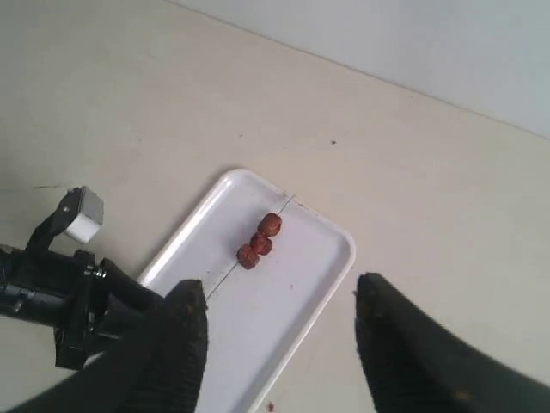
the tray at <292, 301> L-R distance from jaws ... 0.023 m right
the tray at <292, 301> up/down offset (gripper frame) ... 0.205 m down
